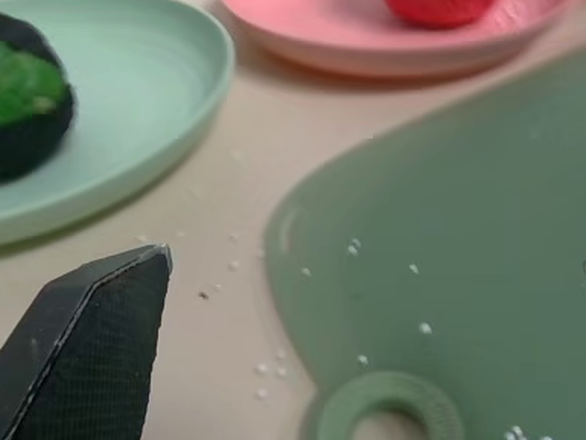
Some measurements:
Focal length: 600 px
> Let me know the depth of the point at (378, 436). Answer in centimeters. Format: JSON
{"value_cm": 14}
> Work out how far the point at (378, 436) is from the point at (515, 376). Answer in centimeters. Format: JSON
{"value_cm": 4}
> the camera and the point at (54, 245) less than 10 cm apart? Format: JSON
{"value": false}
